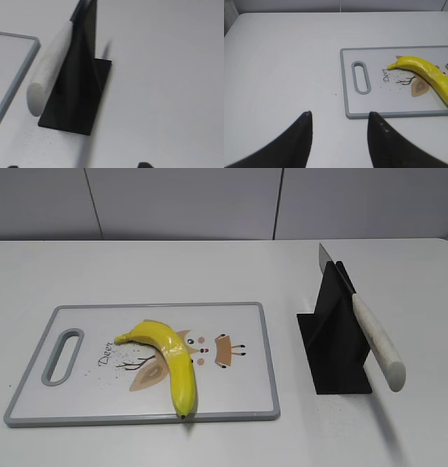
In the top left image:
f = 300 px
will need to grip the knife handle at (48, 71), how wide is it
2.2 cm
how far away is the knife handle at (48, 71) from the camera in this shot
A. 27.5 cm
B. 18.4 cm
A
